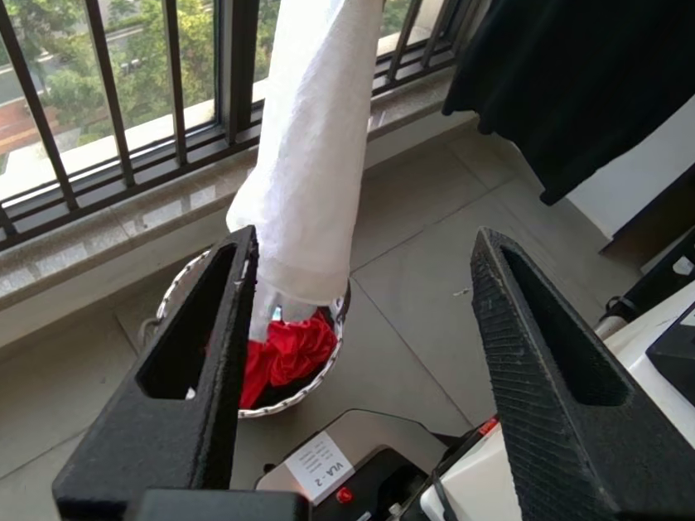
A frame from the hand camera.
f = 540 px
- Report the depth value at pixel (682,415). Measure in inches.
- 10.0 in.
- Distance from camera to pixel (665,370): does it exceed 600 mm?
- No.
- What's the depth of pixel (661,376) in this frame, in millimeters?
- 263 mm.
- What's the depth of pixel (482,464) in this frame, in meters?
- 0.402 m.
